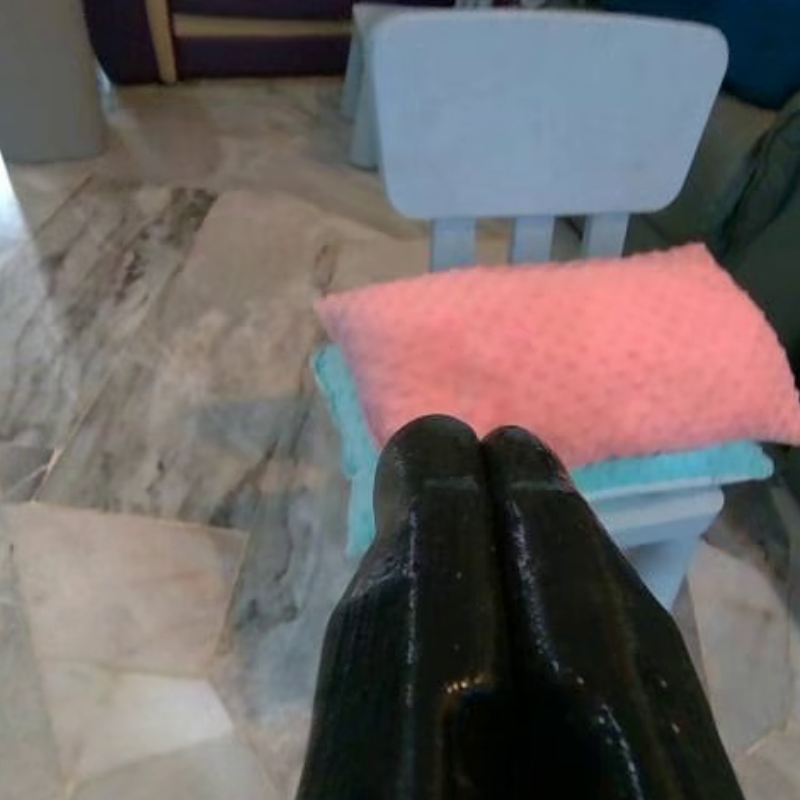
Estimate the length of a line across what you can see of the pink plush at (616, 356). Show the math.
True size ≈ 41.3 cm
Edge pixels: (358, 382), (777, 341)
Size in the image = √((777 − 358)² + (382 − 341)²) = 421 px
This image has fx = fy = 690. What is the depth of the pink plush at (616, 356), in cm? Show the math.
Distance from the camera = focal length × true size ÷ size in the image = 690 × 41.3 ÷ 421 = 67.7 cm
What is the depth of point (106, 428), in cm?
105.6
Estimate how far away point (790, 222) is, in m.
0.987
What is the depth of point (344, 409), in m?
0.678
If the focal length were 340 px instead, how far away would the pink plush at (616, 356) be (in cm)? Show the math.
Distance from the camera = focal length × true size ÷ size in the image = 340 × 41.3 ÷ 421 = 33.4 cm
